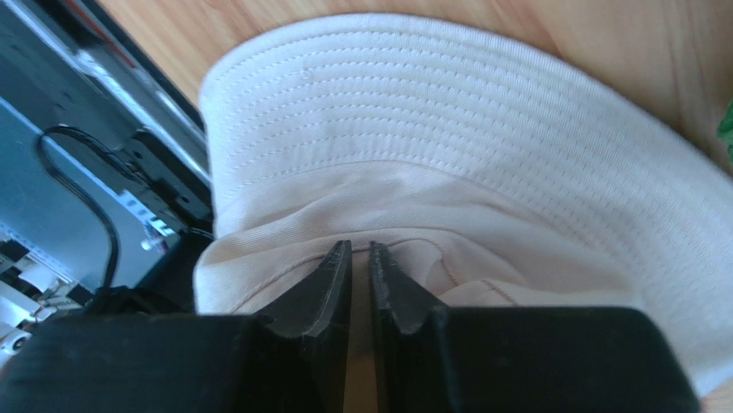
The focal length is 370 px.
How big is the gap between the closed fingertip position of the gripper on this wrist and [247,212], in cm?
5.4

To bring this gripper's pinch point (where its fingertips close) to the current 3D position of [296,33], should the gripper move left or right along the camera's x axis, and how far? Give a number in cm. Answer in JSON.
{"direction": "left", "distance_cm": 2.4}

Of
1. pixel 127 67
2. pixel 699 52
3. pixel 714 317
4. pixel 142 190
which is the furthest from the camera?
pixel 142 190

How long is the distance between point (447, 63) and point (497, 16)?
0.02 m

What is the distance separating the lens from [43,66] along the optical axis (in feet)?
0.71

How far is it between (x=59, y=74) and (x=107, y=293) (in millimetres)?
132

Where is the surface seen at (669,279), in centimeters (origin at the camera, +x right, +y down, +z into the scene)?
(11.0, 2.7, 13.1)

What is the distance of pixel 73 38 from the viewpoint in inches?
7.58

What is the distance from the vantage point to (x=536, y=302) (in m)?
0.13

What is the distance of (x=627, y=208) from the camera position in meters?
0.13

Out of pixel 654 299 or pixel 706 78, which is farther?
pixel 654 299

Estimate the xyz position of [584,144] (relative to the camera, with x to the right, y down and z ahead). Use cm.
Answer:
(7.4, -2.0, 12.2)

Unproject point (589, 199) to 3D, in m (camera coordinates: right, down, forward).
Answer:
(0.080, -0.002, 0.129)

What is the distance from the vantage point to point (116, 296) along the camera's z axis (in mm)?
210

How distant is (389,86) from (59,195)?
36.4cm

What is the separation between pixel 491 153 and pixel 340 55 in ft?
0.22

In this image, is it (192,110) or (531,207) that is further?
(192,110)

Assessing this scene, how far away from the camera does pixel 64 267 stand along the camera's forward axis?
0.53 meters

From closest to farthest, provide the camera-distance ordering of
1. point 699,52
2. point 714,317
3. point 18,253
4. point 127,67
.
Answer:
point 699,52 → point 714,317 → point 127,67 → point 18,253

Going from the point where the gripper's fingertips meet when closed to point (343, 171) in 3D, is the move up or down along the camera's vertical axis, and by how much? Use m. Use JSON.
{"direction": "up", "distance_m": 0.031}

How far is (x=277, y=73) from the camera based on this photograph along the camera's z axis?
5.81 inches

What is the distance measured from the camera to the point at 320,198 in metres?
0.15

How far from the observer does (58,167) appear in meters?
0.30

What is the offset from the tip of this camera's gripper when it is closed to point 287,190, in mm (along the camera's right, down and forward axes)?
(-31, -24, 11)

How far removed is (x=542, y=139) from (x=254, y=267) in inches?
4.64

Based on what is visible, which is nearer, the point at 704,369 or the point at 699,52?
the point at 699,52

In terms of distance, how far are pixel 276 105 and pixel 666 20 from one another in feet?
0.42
